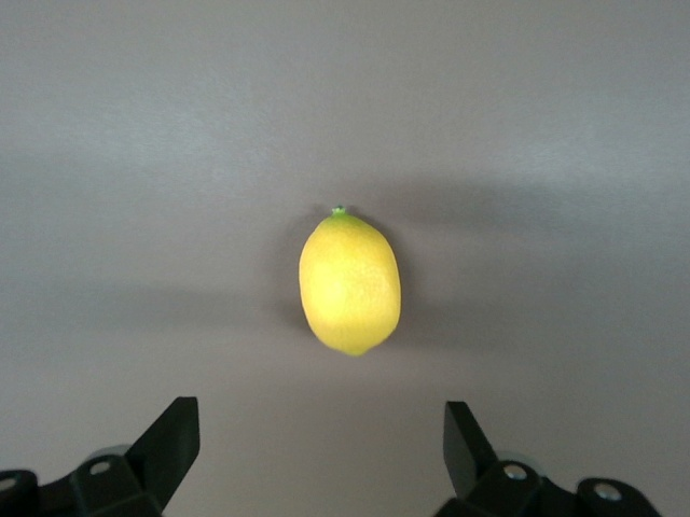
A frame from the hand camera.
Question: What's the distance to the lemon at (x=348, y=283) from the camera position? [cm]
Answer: 24.2

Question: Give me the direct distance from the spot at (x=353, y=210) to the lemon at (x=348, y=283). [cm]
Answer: 6.2

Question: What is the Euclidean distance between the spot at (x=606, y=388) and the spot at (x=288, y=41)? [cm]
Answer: 33.5

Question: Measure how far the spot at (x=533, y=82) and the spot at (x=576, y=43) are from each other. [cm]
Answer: 3.5

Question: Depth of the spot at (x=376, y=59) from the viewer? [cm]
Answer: 26.2

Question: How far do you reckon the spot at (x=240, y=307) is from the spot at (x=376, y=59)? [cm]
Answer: 18.8

